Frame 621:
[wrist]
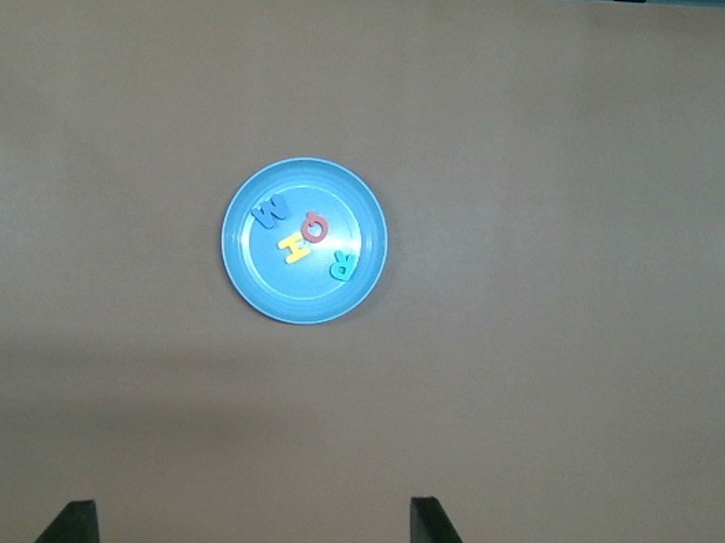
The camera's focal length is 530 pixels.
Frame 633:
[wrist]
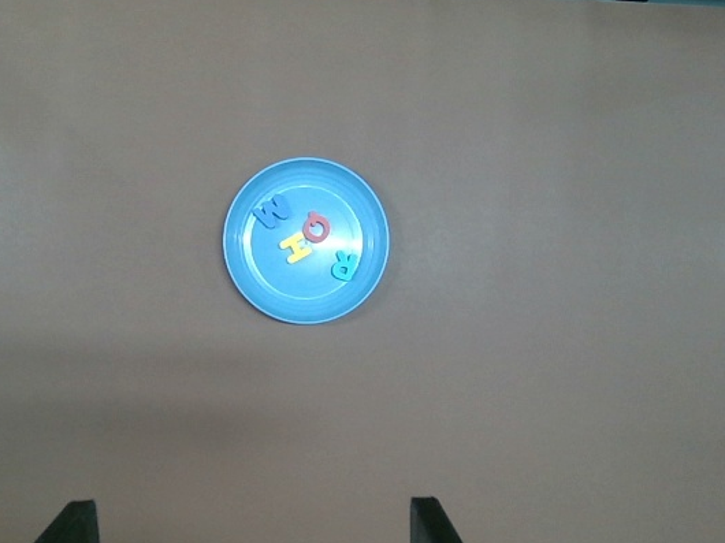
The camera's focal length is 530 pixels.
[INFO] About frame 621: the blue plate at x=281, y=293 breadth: 0.202 m
